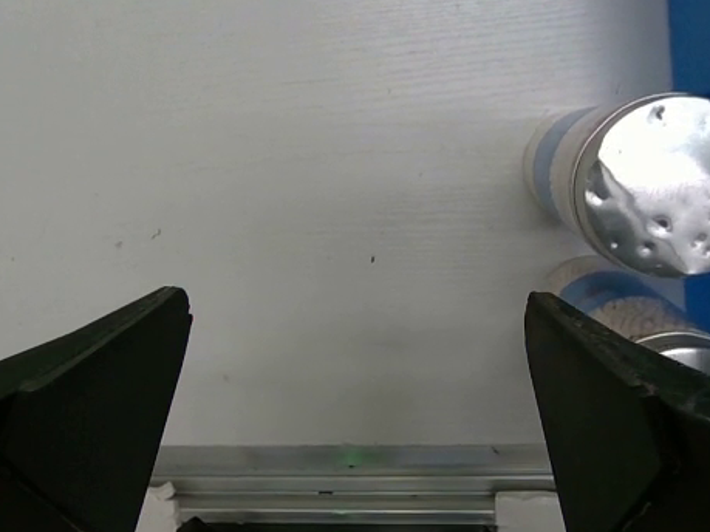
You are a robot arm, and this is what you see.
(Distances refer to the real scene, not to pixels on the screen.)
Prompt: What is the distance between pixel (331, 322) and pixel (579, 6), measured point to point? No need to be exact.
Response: 22 cm

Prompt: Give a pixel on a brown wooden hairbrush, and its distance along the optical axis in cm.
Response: I can't see the brown wooden hairbrush here.

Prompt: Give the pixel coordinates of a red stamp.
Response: The camera can't see the red stamp from here.

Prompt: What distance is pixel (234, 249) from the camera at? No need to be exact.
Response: 37 cm

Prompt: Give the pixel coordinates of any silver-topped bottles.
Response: (648, 323)

